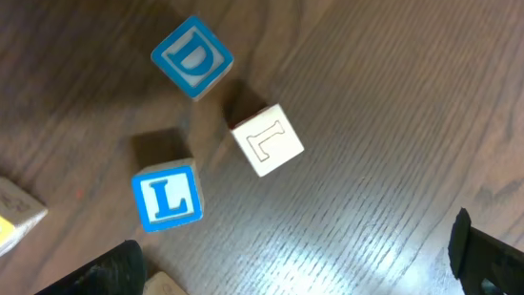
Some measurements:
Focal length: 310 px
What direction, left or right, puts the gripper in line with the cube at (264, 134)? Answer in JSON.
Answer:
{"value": "left"}
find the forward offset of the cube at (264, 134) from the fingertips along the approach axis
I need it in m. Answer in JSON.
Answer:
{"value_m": 0.087}
